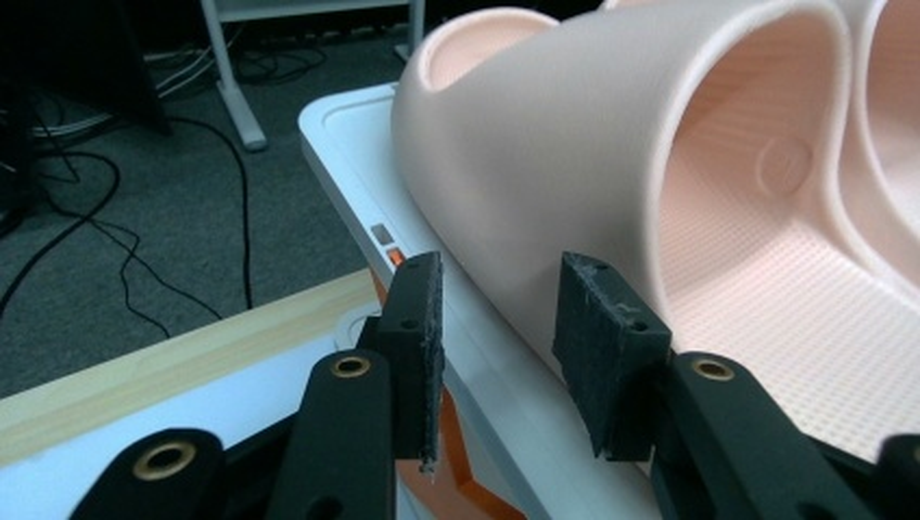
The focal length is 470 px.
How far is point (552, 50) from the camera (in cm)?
12.4
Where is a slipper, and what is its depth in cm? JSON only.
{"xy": [628, 141], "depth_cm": 10.1}
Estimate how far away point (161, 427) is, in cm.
27.8
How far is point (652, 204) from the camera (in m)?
0.084
